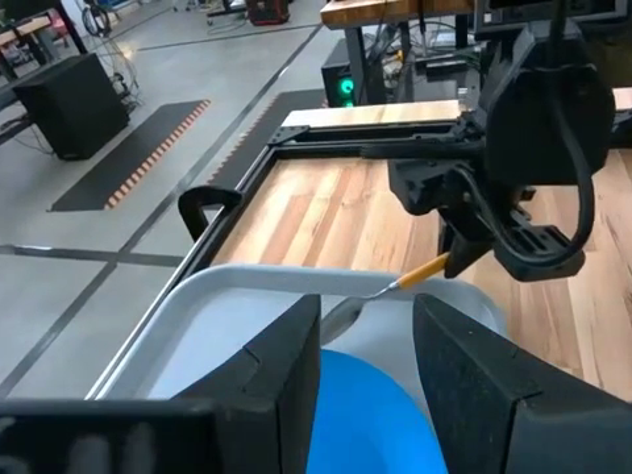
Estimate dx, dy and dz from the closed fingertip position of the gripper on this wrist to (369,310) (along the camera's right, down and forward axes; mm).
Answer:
(41, 56, 330)

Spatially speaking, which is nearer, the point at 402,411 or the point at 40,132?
the point at 402,411

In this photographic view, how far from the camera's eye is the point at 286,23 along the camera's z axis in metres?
5.076

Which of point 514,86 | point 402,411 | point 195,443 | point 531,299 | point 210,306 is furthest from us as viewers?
point 210,306

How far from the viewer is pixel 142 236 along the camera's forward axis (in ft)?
7.476

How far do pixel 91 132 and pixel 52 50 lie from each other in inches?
34.35

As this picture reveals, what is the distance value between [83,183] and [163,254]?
4.146 ft

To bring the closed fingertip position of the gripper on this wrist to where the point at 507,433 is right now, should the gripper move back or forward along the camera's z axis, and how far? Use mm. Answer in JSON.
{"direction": "back", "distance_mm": 49}

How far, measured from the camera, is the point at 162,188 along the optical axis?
263.8cm

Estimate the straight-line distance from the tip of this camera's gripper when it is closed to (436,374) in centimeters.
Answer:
2.5

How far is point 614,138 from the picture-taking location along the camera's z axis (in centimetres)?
54.8

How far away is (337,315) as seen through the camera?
0.440 m

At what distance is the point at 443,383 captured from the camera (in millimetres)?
84

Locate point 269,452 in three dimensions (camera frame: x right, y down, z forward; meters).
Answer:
(-0.006, 0.027, 0.053)

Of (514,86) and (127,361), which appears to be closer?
(514,86)

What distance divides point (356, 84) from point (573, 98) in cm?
164.2

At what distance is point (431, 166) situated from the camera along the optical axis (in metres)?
0.299

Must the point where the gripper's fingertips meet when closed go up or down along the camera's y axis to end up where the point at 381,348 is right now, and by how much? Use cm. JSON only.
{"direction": "down", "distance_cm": 8.5}

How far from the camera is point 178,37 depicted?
5.437m

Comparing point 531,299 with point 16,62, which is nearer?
point 531,299

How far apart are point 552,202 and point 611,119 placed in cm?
33.7

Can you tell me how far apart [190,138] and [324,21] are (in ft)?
6.021

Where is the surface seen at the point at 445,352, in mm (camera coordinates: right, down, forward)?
(25, 22, 82)

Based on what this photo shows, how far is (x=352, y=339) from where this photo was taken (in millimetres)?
416

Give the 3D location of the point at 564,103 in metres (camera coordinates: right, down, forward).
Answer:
(0.121, -0.065, 0.202)

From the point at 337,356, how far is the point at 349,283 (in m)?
0.095

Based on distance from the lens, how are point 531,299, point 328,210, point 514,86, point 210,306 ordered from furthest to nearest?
point 328,210 > point 210,306 > point 531,299 > point 514,86
